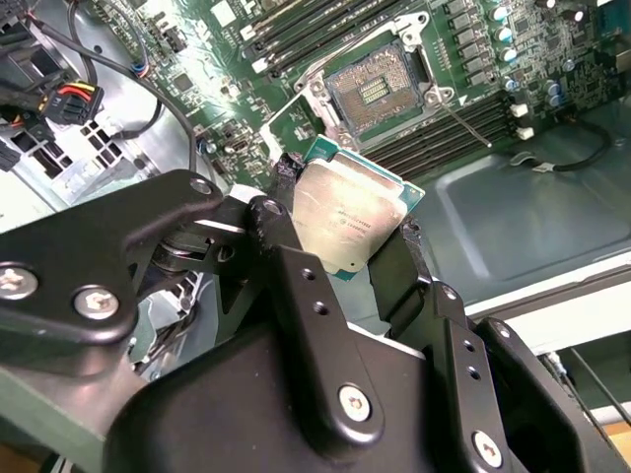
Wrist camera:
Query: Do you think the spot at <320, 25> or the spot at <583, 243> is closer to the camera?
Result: spot at <583, 243>
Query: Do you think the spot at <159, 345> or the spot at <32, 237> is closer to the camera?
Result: spot at <32, 237>
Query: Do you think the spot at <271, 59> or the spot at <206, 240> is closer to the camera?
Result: spot at <206, 240>
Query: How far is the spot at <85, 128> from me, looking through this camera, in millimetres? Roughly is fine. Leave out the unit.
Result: 298
